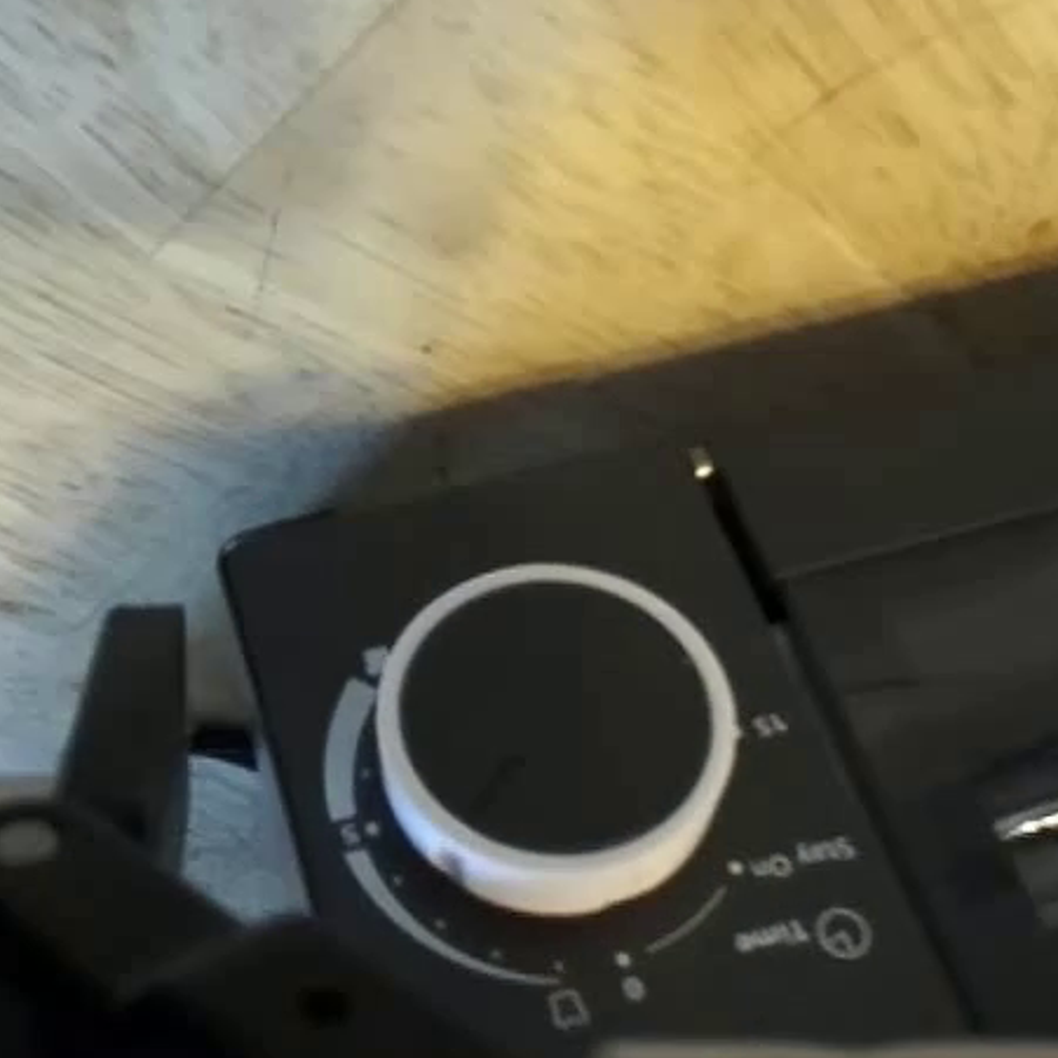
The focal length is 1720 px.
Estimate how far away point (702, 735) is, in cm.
22.1
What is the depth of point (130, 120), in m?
0.226
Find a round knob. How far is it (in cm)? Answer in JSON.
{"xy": [554, 719], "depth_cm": 22.4}
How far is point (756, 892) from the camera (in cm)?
21.8
